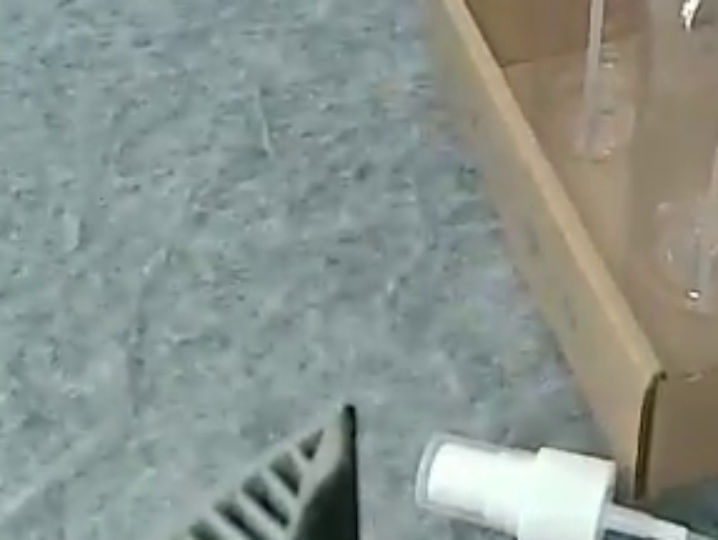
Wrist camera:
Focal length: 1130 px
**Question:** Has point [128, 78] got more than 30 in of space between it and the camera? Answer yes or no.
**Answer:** No.

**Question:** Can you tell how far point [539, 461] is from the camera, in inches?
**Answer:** 10.0 in.

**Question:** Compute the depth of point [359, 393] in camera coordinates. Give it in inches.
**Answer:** 11.8 in.

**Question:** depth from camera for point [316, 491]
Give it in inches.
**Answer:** 4.5 in.

